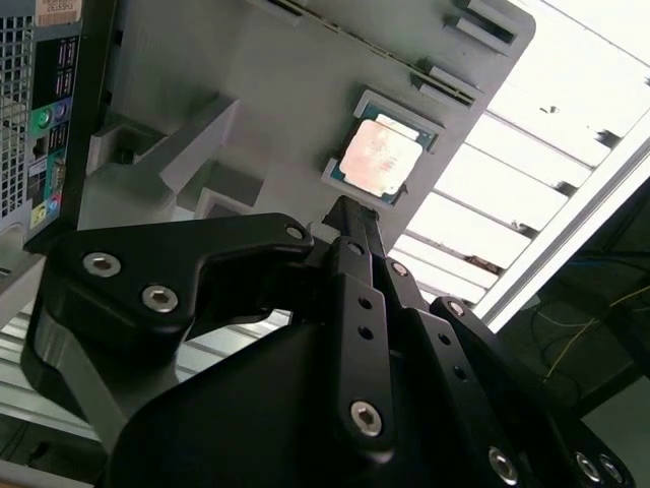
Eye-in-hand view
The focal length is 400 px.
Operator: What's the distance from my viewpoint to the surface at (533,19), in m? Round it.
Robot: About 0.22 m.
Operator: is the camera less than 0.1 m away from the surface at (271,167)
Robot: Nope.
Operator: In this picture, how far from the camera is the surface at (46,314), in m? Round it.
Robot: About 0.07 m.
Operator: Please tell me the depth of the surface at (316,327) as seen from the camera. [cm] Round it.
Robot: About 9 cm.
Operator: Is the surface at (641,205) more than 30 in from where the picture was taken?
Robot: Yep.
